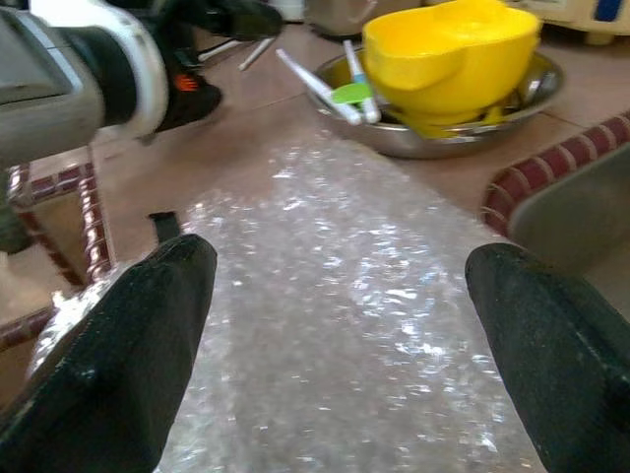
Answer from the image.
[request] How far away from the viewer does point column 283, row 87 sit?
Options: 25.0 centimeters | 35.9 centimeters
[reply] 35.9 centimeters
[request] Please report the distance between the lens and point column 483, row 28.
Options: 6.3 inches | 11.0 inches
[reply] 11.0 inches
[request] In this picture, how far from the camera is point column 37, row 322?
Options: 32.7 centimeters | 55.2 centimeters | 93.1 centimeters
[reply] 32.7 centimeters
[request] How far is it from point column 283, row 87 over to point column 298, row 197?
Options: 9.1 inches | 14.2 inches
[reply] 9.1 inches
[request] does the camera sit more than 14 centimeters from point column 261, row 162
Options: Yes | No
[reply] Yes
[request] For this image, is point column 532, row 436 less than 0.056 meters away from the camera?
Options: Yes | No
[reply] No
